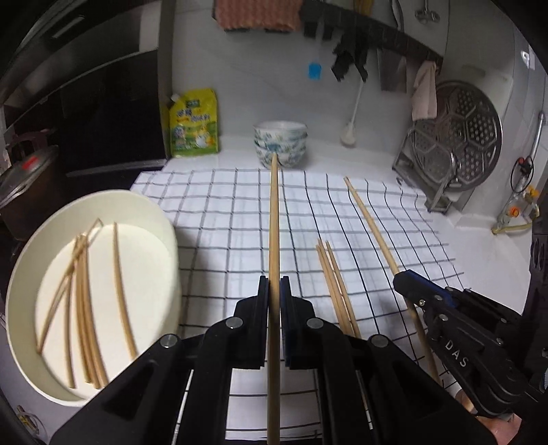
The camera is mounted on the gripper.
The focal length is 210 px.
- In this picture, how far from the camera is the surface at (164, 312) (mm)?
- Around 137 mm.
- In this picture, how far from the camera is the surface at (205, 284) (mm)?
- Around 247 mm.
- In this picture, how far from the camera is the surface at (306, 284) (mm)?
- Around 263 mm.
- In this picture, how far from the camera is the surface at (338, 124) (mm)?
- Around 497 mm.
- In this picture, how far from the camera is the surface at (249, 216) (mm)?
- Around 343 mm.
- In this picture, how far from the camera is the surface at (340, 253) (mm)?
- Around 306 mm.
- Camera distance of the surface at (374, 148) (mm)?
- Around 546 mm.
